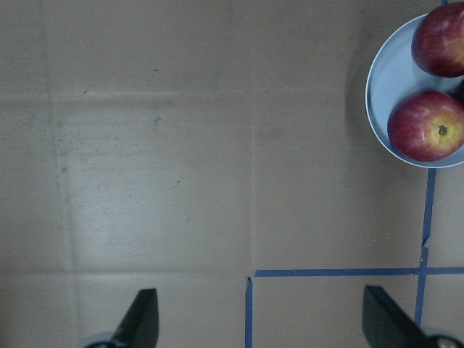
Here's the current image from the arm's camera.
The straight-line distance between the gripper tips and the plate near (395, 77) is 357 millimetres.
The tool-frame vertical offset from the gripper line to the apple near (425, 122) comes out to 92 millimetres up.
In the gripper's forward direction, the gap from the tips to the apple near (425, 122) measures 208 millimetres.
